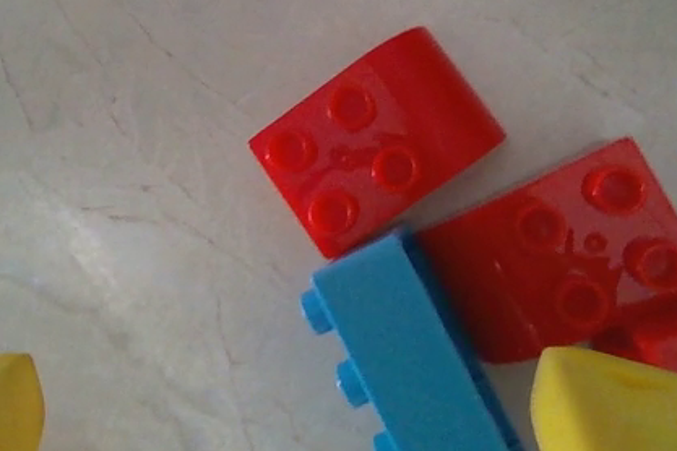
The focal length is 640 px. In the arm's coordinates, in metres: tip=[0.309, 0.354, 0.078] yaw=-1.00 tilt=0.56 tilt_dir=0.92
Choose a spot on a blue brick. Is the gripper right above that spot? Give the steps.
Blue brick: at (421, 388)
Spot straight below the gripper: (318, 335)
Gap right in the image ~ 0.019 m
Gap up in the image ~ -0.009 m
Image right, in the arm's axes = (cos(yaw), sin(yaw)) = (cos(-1.00), sin(-1.00)) = (0.540, -0.841)
Image up, in the arm's axes = (-sin(yaw), cos(yaw)) = (0.841, 0.540)
Move = gap right * image right + gap up * image up = 0.019 * (0.540, -0.841) + (-0.009) * (0.841, 0.540) = (0.003, -0.021) m
Goal = tip + move = (0.309, 0.354) + (0.003, -0.021) = (0.312, 0.333) m
Length of the move = sqrt(0.003**2 + (-0.021)**2) = 0.021 m
Lined up (within 0.02 m)? 0.021 >= 0.02, so no
